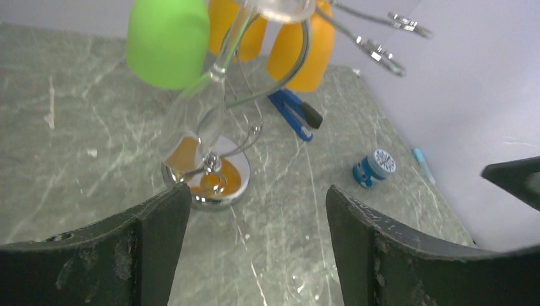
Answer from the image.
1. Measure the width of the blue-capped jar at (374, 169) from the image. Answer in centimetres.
6.0 cm
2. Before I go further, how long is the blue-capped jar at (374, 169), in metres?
0.090 m
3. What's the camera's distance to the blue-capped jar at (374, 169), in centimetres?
57.8 cm
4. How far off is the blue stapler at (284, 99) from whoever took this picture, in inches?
24.4 in
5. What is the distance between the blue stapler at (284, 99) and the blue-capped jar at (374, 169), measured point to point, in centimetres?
24.7 cm
